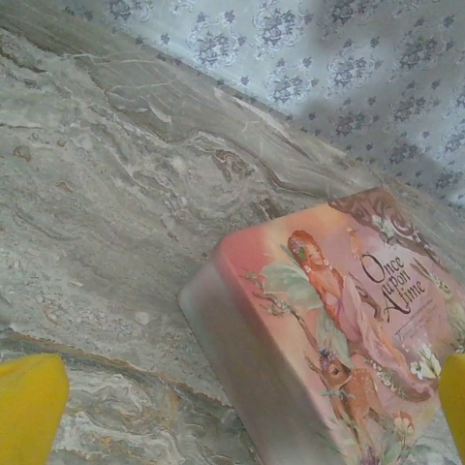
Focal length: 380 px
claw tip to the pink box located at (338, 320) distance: 187 millimeters.
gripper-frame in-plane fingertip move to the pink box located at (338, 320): Right: 61 millimeters and down: 99 millimeters.
